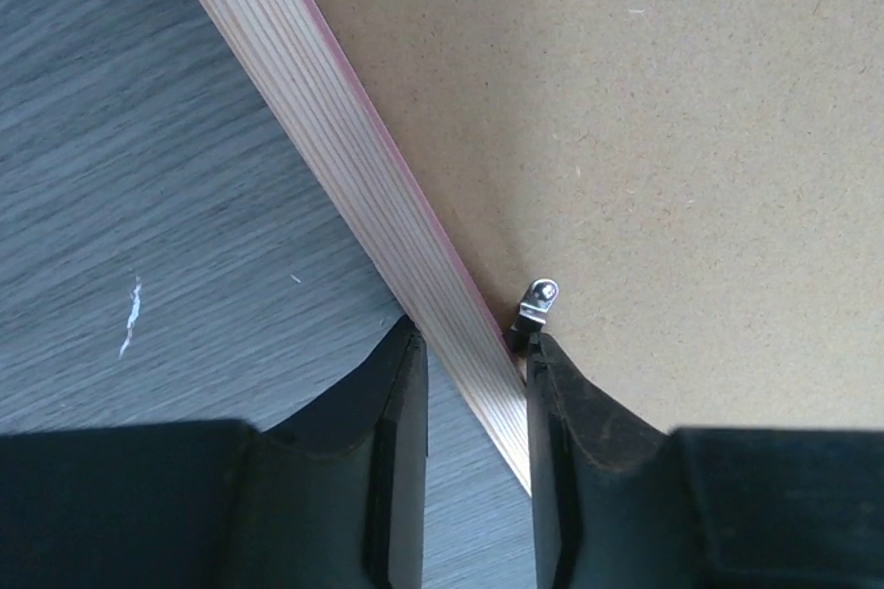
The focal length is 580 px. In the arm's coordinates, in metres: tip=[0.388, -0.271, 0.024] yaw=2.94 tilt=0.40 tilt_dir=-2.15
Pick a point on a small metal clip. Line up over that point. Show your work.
Small metal clip: pixel (542, 299)
Going straight down, the gripper lands at: (482, 338)
Offset right in the image ≈ 0.017 m
Offset up in the image ≈ 0.005 m
Image right, in the arm's axes = (cos(yaw), sin(yaw)) = (cos(2.94), sin(2.94)) = (-0.980, 0.200)
Image up, in the arm's axes = (-sin(yaw), cos(yaw)) = (-0.200, -0.980)
Move = offset right × image right + offset up × image up = 0.017 × (-0.980, 0.200) + 0.005 × (-0.200, -0.980) = (-0.018, -0.001) m
New position = tip + move = (0.388, -0.271) + (-0.018, -0.001) = (0.370, -0.272) m
Length of the move = √((-0.018)² + (-0.001)²) = 0.018 m
Lined up already (within 0.02 m)? 0.018 < 0.02, so yes
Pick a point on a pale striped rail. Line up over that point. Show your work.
Pale striped rail: pixel (331, 123)
Going straight down, the gripper lands at: (482, 338)
Offset right in the image ≈ -0.031 m
Offset up in the image ≈ 0.058 m
Image right, in the arm's axes = (cos(yaw), sin(yaw)) = (cos(2.94), sin(2.94)) = (-0.980, 0.200)
Image up, in the arm's axes = (-sin(yaw), cos(yaw)) = (-0.200, -0.980)
Move = offset right × image right + offset up × image up = -0.031 × (-0.980, 0.200) + 0.058 × (-0.200, -0.980) = (0.019, -0.063) m
New position = tip + move = (0.388, -0.271) + (0.019, -0.063) = (0.407, -0.334) m
Length of the move = √(0.019² + (-0.063)²) = 0.066 m
Lined up already (within 0.02 m)? 0.066 ≥ 0.02, so no
